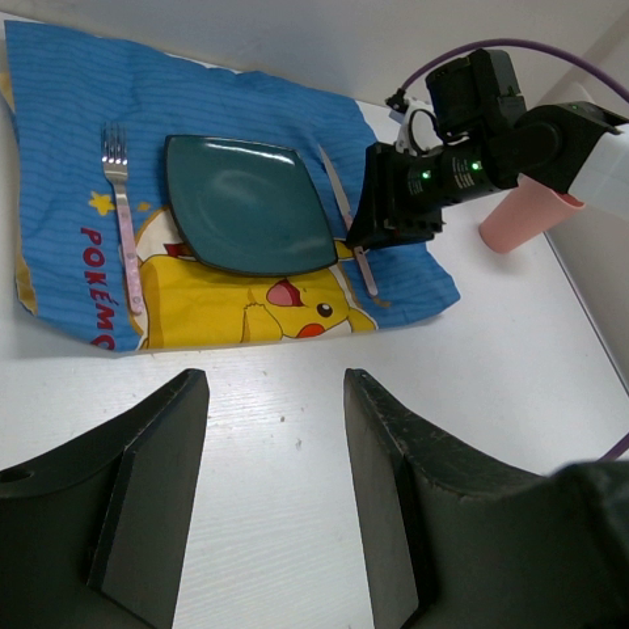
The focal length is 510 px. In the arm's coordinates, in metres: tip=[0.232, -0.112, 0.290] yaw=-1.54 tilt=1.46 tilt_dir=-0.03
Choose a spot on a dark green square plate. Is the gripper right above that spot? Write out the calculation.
Dark green square plate: at (247, 209)
Spot straight below the gripper: (120, 534)
Offset right in the picture: about 0.074 m
Offset up in the picture: about 0.328 m
Picture right, in the arm's axes = (cos(yaw), sin(yaw)) = (cos(-1.54), sin(-1.54)) = (0.031, -1.000)
Picture up, in the arm's axes = (-sin(yaw), cos(yaw)) = (1.000, 0.031)
Move = offset right * picture right + offset up * picture up = 0.074 * (0.031, -1.000) + 0.328 * (1.000, 0.031) = (0.330, -0.064) m
Goal = tip + move = (0.232, -0.112) + (0.330, -0.064) = (0.562, -0.176) m
Distance to move = sqrt(0.330^2 + (-0.064)^2) = 0.336 m
Lined up (within 0.02 m)? 0.336 >= 0.02, so no
